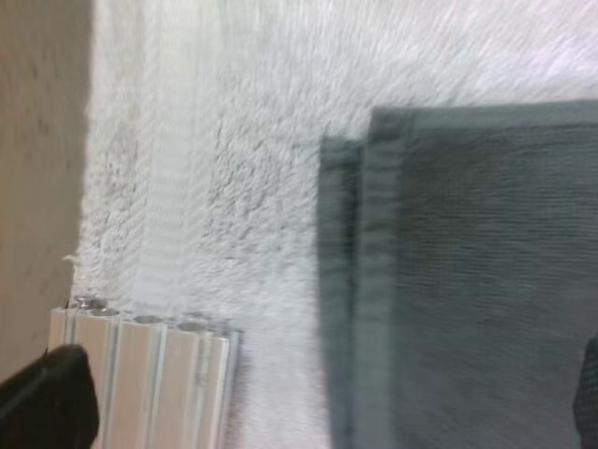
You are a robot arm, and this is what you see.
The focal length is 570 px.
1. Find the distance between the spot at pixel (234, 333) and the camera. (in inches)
I'd estimate 8.1 in.
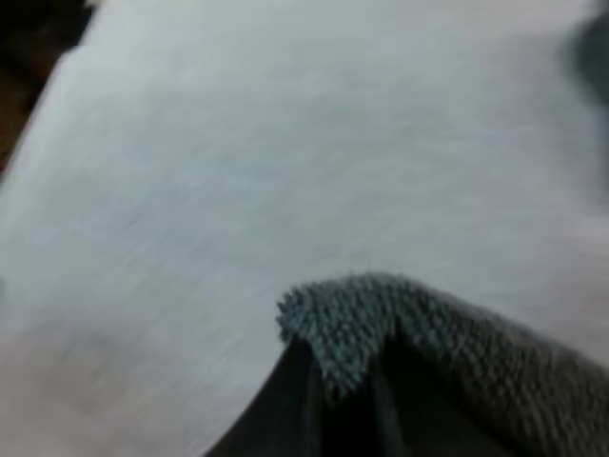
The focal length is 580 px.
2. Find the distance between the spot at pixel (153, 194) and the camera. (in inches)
I'd estimate 21.9 in.
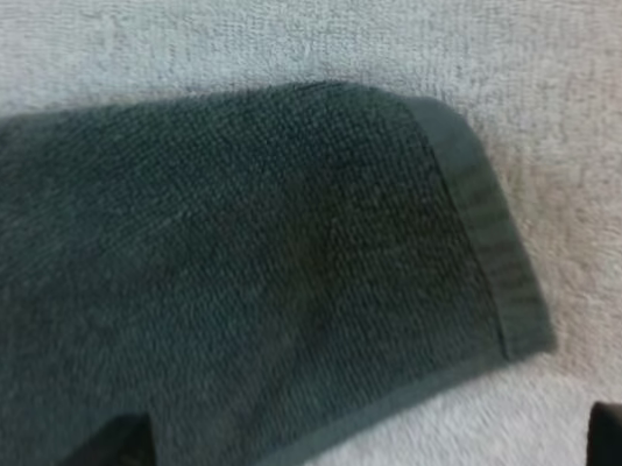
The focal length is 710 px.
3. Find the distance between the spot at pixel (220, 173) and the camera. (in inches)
I'd estimate 6.1 in.
